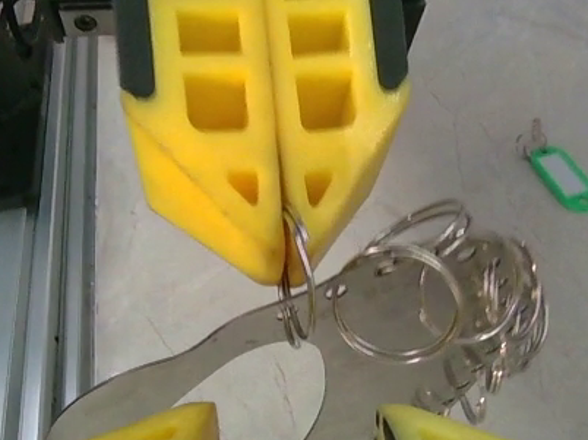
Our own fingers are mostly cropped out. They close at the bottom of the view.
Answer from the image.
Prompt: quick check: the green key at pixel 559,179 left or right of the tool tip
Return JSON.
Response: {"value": "right"}

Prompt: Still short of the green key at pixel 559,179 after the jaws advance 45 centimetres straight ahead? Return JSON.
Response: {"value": false}

